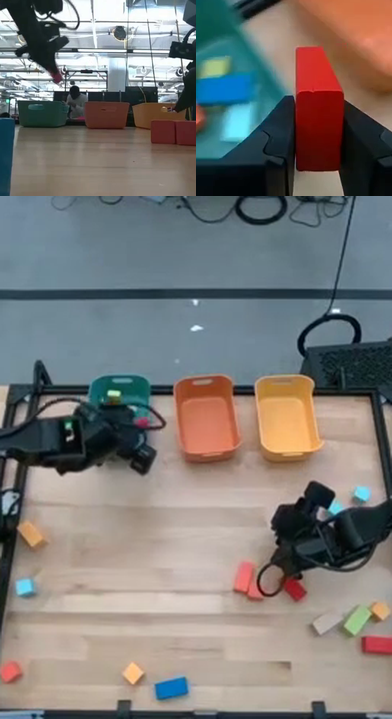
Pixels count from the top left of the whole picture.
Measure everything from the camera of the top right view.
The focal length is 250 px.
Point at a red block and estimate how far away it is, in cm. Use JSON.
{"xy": [317, 106], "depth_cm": 7.7}
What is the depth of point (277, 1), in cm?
35.0
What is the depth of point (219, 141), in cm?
27.3
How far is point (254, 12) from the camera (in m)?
0.342
